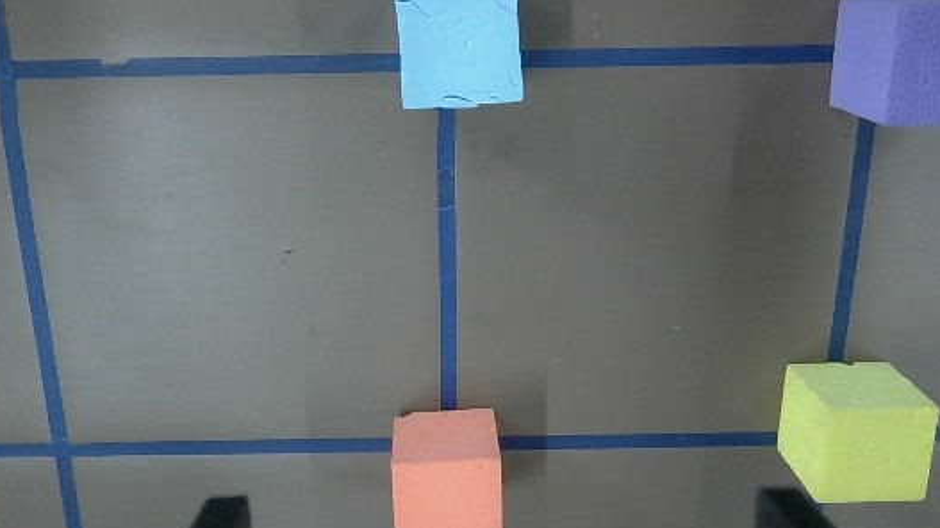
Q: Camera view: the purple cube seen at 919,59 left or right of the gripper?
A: Right.
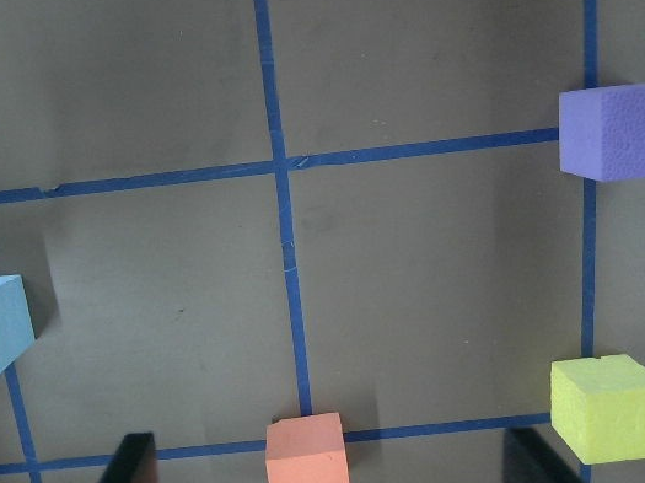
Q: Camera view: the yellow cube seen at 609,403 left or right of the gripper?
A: Right.
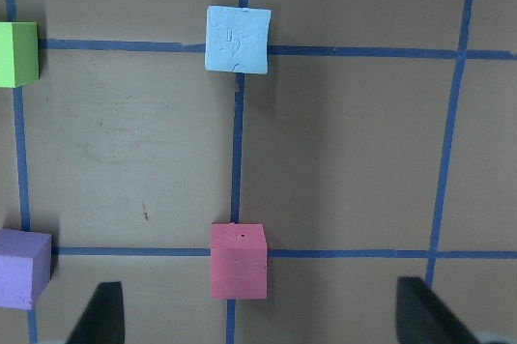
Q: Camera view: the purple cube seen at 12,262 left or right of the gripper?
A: Left.
